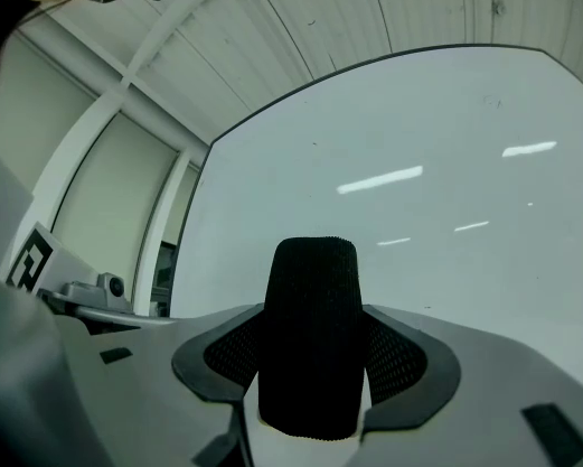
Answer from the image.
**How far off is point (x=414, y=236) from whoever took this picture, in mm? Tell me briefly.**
Depth: 157 mm.

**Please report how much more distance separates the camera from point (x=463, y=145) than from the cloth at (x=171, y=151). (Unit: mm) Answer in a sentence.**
This photo doesn't show any cloth.

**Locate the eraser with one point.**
(x=313, y=336)

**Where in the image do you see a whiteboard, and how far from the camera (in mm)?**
(x=459, y=180), 137 mm

